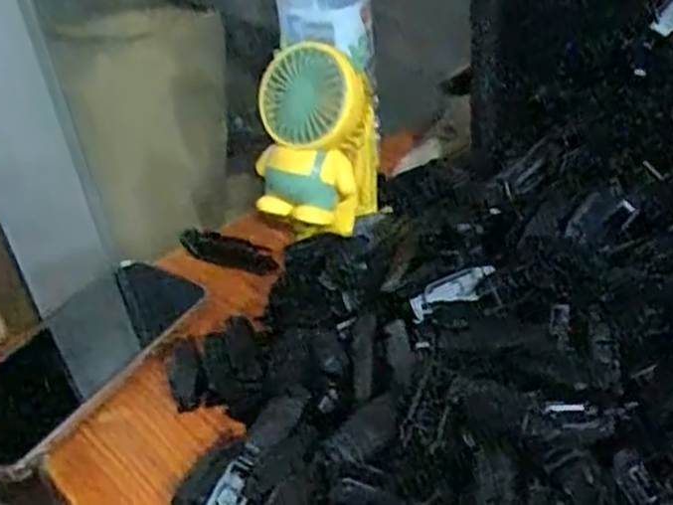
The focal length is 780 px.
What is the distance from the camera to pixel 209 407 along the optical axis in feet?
1.48

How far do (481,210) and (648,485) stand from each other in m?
0.19

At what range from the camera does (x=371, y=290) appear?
459 millimetres

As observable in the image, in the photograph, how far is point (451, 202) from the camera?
1.558 feet

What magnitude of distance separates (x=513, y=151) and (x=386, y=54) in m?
0.49

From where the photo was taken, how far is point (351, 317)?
45.5cm

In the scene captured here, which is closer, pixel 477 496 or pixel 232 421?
pixel 477 496

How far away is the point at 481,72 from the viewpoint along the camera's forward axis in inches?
19.67

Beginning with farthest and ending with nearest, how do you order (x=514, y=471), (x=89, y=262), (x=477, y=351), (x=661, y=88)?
1. (x=89, y=262)
2. (x=661, y=88)
3. (x=477, y=351)
4. (x=514, y=471)

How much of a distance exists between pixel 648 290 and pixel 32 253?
0.39 m

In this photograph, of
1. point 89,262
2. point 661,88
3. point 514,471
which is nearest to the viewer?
point 514,471

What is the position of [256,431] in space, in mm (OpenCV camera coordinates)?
(-42, 95, 414)

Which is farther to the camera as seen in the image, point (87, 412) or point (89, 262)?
point (89, 262)

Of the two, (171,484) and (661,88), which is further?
(661,88)

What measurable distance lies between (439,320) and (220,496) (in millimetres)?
137

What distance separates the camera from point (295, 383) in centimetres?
43.7

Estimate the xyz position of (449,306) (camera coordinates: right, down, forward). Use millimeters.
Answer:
(57, 27, 392)

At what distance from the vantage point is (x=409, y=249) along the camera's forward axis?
466 mm

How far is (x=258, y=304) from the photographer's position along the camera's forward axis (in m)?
0.51

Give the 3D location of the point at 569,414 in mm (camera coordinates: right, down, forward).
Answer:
(103, 71, 342)

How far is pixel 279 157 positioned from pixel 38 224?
172 millimetres

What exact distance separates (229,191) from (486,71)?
0.43 meters

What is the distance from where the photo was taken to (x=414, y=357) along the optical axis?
0.39 metres
